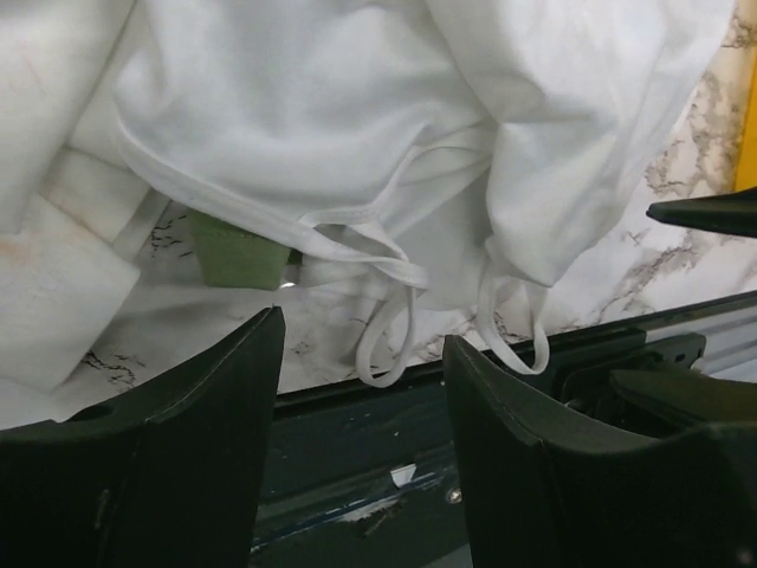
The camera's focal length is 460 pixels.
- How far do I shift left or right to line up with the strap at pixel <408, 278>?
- right: 17 millimeters
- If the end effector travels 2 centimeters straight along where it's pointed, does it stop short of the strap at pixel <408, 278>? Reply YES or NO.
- YES
